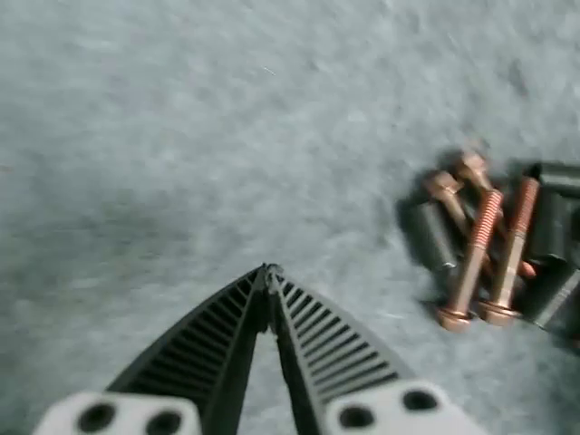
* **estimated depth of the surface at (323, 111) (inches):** 9.1
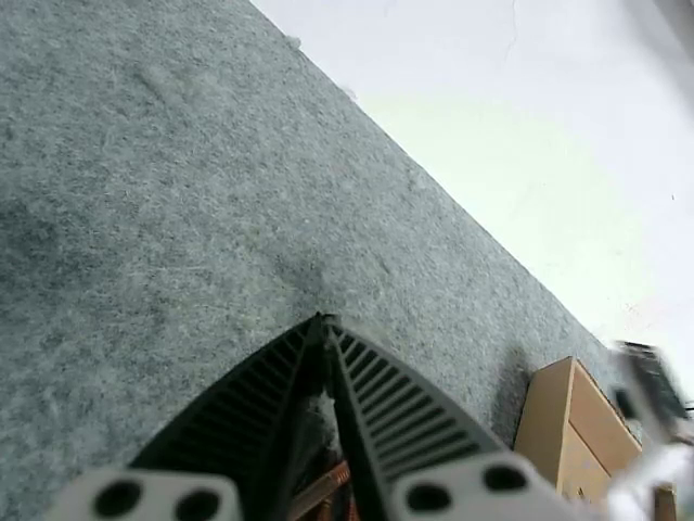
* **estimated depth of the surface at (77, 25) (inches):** 9.9
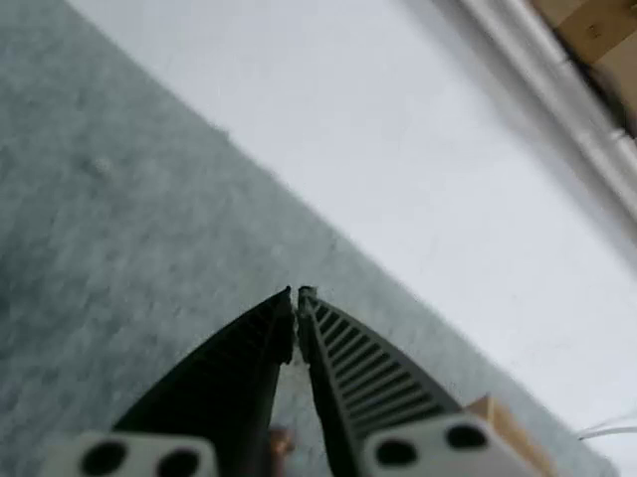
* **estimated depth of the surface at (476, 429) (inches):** 3.0
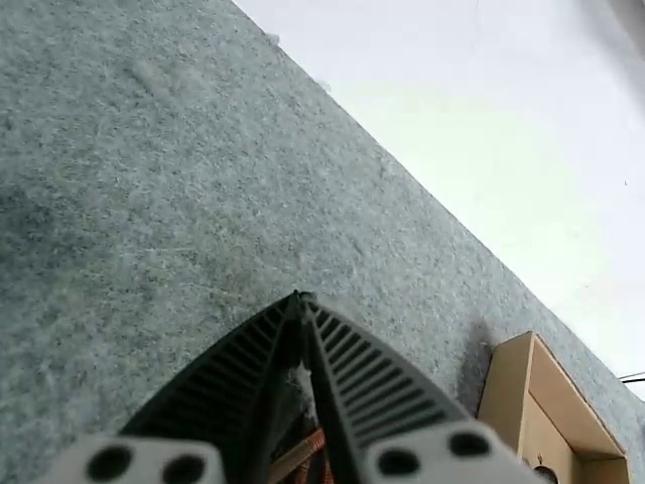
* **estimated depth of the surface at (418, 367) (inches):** 12.7
